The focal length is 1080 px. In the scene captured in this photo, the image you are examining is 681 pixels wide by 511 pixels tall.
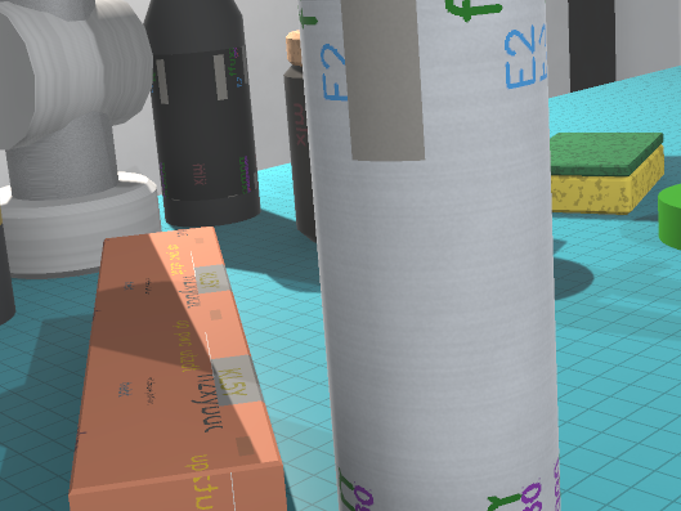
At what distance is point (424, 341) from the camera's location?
22.7 cm

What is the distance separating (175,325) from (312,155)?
0.09 m

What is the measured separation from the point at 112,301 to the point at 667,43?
67.83 inches

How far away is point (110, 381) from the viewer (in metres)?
0.26

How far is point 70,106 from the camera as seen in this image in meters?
0.50

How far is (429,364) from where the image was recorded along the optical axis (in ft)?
0.75

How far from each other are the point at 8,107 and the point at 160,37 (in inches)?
4.12

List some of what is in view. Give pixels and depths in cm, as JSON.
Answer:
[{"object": "sponge", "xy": [604, 170], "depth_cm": 54.1}, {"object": "can", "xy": [435, 258], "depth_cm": 22.2}, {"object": "bottle", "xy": [200, 88], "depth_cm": 56.6}]

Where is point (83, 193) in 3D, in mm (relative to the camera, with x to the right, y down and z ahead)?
(-125, -30, 517)

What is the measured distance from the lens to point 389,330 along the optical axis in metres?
0.23

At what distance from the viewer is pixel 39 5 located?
0.49 m

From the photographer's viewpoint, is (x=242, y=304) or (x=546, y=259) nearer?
(x=546, y=259)

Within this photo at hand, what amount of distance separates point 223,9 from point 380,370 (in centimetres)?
37.4

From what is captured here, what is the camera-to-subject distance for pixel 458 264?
22.2 cm

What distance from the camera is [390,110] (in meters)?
0.21

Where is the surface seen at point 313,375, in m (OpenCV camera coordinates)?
(-0.009, 0.041, 0.368)
